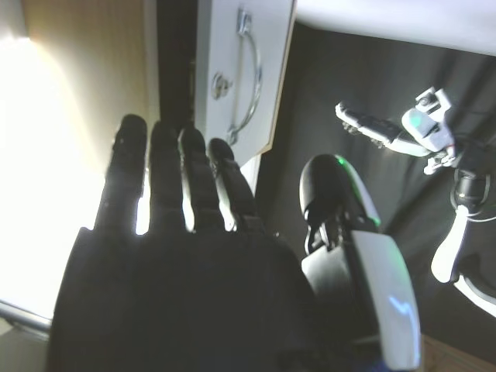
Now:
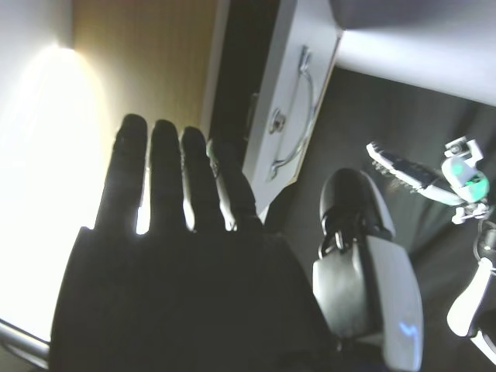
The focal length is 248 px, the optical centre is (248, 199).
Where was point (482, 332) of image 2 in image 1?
[463, 276]
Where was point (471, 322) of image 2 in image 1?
[452, 268]
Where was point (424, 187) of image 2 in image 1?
[390, 141]
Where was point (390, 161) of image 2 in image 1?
[355, 119]
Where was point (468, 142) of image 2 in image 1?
[436, 93]
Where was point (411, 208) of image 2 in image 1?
[396, 167]
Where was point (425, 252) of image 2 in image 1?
[413, 209]
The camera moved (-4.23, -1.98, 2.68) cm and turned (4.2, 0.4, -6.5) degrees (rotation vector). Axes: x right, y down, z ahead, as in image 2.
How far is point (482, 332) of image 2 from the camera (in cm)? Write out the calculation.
Match in image 1: (463, 276)
Lens distortion: too large to triangulate
Depth ~ 49.0 cm
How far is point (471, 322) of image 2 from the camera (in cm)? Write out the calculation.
Match in image 1: (452, 268)
Lens distortion: too large to triangulate
Depth ~ 50.8 cm
